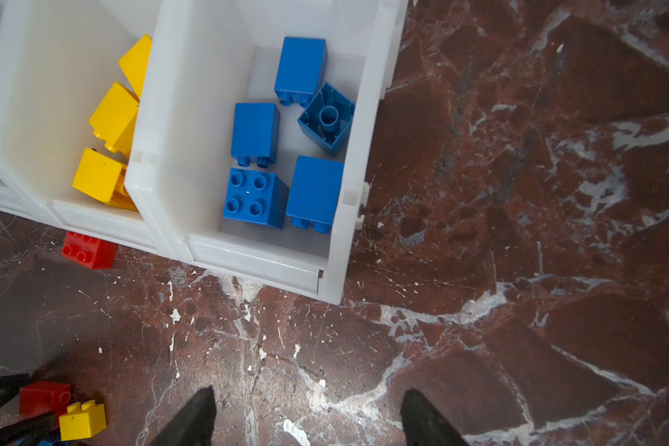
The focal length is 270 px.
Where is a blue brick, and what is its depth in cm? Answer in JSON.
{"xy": [305, 53], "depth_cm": 19.8}
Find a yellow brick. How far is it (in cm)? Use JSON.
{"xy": [84, 421], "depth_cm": 23.1}
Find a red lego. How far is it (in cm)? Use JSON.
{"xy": [86, 250], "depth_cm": 23.4}
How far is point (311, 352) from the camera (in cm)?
20.9
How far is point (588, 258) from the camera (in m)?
0.175
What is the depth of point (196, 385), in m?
0.228
